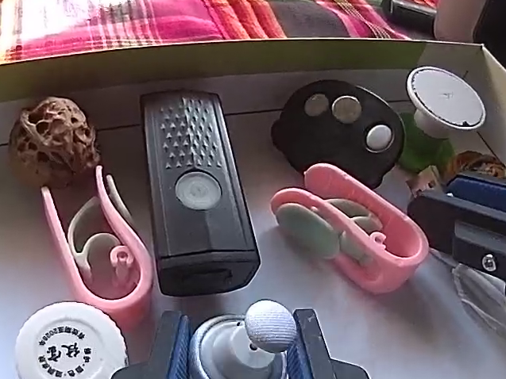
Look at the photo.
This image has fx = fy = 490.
Compared with the white bottle cap seen at column 70, row 347, is the black remote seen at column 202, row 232 further right or left in the photo? Right
Up or down in the image: which way must the black remote move to reach the white bottle cap seen at column 70, row 347? Down
Does the black remote have a width smaller than 2 inches? Yes
